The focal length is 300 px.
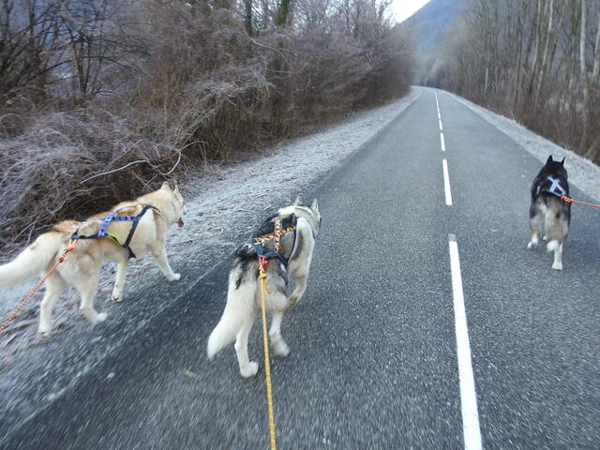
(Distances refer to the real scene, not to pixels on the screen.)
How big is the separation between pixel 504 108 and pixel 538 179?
23.4 m

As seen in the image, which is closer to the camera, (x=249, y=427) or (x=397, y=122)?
(x=249, y=427)

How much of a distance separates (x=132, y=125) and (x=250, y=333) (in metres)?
6.75

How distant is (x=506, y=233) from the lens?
507 centimetres

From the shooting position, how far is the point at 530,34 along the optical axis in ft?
67.4

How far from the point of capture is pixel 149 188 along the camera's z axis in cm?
692

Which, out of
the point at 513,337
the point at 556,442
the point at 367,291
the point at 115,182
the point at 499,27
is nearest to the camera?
the point at 556,442

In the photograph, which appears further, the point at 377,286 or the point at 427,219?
the point at 427,219

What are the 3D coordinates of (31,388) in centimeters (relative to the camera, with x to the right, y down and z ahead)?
(-223, 136, 248)

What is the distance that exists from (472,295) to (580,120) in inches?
494

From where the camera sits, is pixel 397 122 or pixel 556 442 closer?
pixel 556 442

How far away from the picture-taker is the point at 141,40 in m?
8.51

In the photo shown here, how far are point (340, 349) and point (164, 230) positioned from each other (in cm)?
266

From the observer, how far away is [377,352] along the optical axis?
281 cm

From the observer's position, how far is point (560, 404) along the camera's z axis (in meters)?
2.30

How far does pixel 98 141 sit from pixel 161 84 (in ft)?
11.0

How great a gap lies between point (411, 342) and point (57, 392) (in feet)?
10.2

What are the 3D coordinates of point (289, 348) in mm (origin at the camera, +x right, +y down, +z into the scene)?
(-104, 1189, 2889)

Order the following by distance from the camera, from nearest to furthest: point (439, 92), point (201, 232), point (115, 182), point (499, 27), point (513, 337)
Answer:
point (513, 337)
point (201, 232)
point (115, 182)
point (499, 27)
point (439, 92)

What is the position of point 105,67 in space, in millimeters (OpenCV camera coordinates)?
(-5246, -4234, 8078)

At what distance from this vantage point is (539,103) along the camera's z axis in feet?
50.2

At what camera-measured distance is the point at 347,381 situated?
2529 millimetres

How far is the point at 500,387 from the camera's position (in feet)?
8.04
